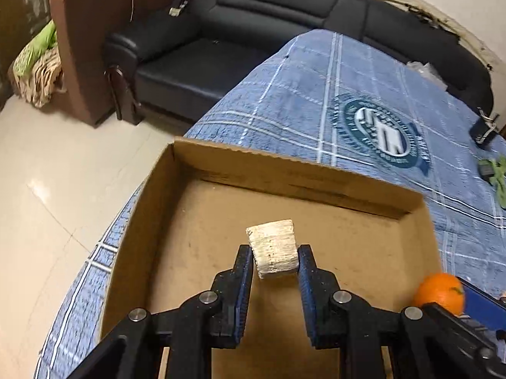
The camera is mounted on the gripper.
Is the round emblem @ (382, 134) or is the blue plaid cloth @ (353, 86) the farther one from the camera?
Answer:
The blue plaid cloth
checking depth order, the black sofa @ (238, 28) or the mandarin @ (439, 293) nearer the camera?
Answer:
The mandarin
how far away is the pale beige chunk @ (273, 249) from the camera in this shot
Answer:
About 4.3 inches
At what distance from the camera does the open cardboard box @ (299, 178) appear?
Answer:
About 6.4 inches
